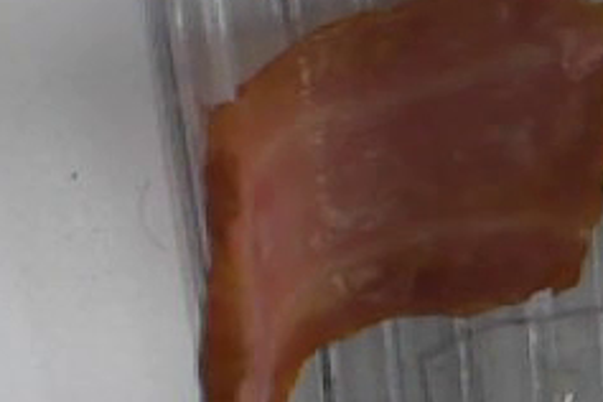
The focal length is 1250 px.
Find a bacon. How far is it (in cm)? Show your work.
Location: (408, 164)
Edges: (252, 76), (443, 315)
Size in the image = √((443 - 252)² + (315 - 76)²) = 306 px
Real size ≈ 4.7 cm
Distance from the camera = focal length · real size / size in the image = 1250 · 4.7 / 306 = 19.2 cm
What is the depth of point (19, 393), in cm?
19.7
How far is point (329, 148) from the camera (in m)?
0.18
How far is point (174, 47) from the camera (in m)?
0.18
